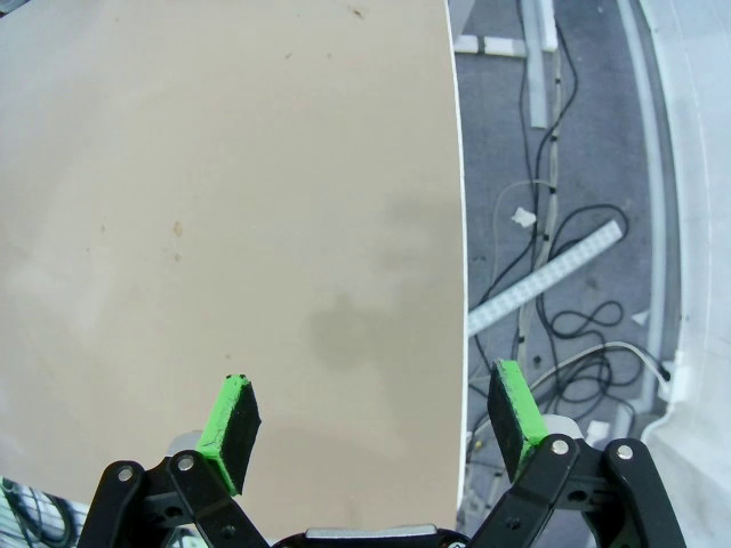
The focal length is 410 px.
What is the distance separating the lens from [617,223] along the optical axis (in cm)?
112.3

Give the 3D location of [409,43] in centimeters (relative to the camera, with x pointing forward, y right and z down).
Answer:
(28.7, 3.4, -18.7)

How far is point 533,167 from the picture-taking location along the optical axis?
3.672 feet

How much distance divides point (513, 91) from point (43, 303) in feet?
4.045

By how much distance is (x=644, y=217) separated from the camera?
1.115 meters

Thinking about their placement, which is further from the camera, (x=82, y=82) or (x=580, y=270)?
(x=580, y=270)

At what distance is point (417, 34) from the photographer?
28.6cm

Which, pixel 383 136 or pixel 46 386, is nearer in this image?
pixel 383 136

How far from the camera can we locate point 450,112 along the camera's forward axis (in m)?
0.291

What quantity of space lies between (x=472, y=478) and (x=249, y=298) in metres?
1.199

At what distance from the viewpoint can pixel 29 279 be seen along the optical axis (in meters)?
0.315

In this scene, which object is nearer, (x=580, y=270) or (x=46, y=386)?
(x=46, y=386)

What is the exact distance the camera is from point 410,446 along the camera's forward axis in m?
0.321

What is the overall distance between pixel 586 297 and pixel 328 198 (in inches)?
43.71

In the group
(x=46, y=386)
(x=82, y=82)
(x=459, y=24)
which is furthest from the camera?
(x=459, y=24)

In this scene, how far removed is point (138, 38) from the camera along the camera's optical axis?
0.289 m

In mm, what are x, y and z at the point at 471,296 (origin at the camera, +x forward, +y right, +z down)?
(1172, 303, 41)

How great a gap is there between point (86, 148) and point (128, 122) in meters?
0.051

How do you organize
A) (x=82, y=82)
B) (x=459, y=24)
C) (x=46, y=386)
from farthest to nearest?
(x=459, y=24)
(x=46, y=386)
(x=82, y=82)

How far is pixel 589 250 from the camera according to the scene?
3.731ft

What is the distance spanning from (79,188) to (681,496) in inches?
62.08

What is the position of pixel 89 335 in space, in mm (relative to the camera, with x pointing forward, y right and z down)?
(318, -253, 49)

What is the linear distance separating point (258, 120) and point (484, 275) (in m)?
0.969
